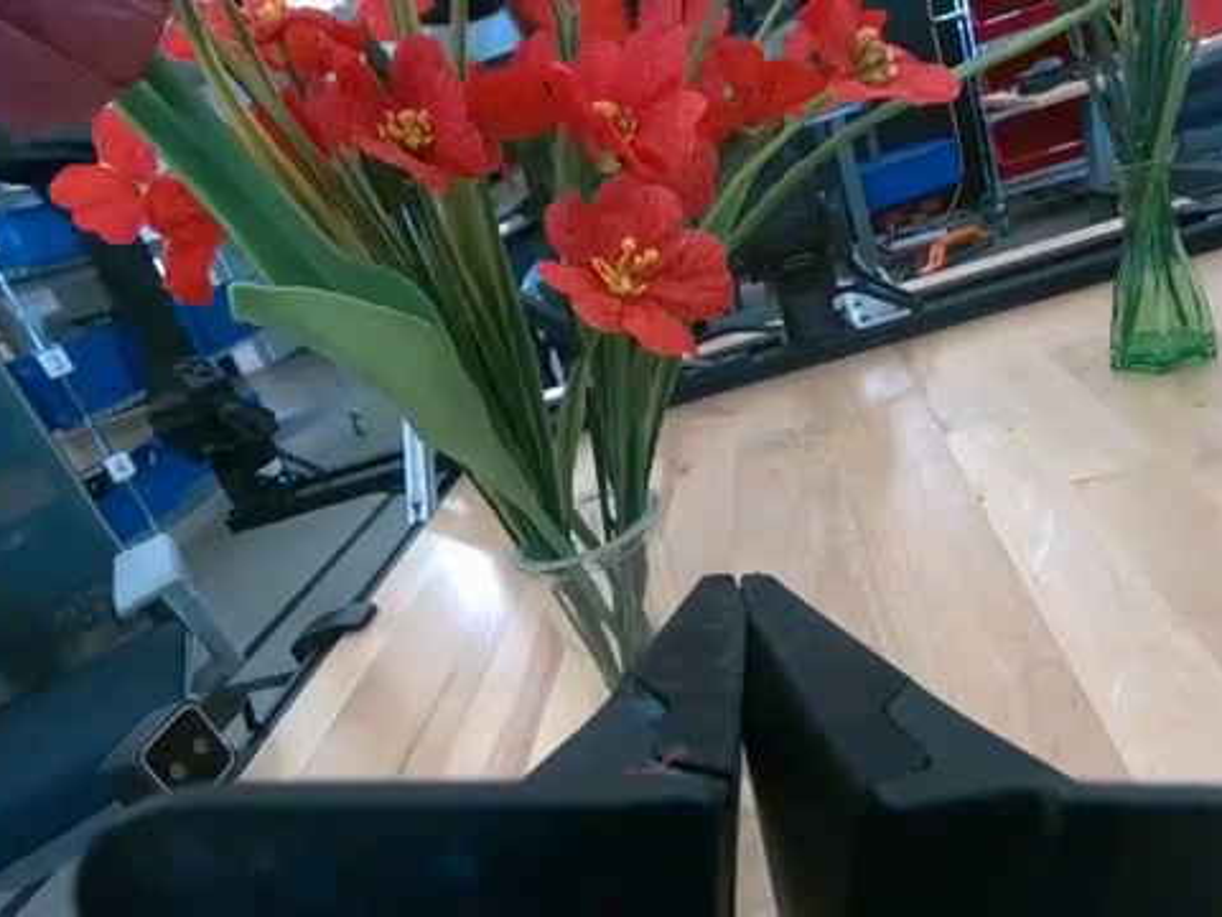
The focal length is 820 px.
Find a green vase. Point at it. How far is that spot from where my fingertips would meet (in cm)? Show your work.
Where the fingertips would meet: pixel (744, 604), depth ≈ 10.9 cm
Green vase: pixel (1162, 329), depth ≈ 50.4 cm
Ahead = object depth − fingertip depth = 50.4 − 10.9 = 39.5 cm
Right of the fingertips ≈ 29.7 cm
Down from the fingertips ≈ -10.1 cm
Straight-line distance = √(ahead² + right² + down²) = √(39.5² + 29.7² + (-10.1)²) = 50.4 cm
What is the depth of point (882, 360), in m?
0.698
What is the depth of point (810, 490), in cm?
52.4
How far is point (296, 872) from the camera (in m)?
0.035
